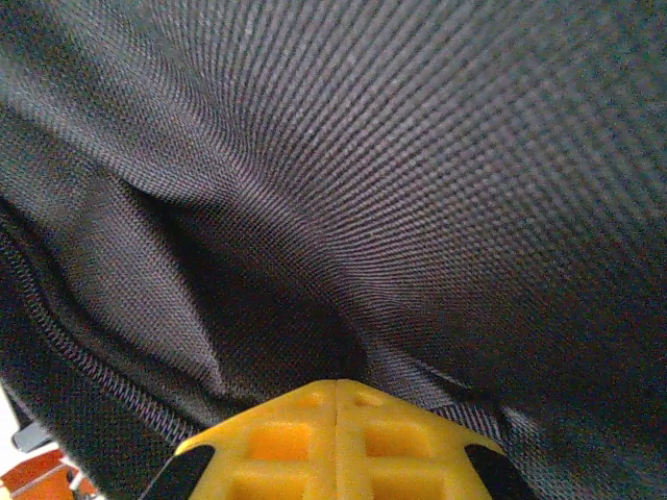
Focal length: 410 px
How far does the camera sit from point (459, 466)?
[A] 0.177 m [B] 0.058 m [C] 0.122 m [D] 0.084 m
B
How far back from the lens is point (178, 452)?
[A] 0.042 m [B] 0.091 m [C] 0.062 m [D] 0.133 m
C
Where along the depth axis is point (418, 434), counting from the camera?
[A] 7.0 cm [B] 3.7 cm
A
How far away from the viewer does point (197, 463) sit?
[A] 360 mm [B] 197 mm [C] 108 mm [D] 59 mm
D
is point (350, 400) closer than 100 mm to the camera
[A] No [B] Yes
B
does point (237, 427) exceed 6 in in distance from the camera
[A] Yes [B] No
B
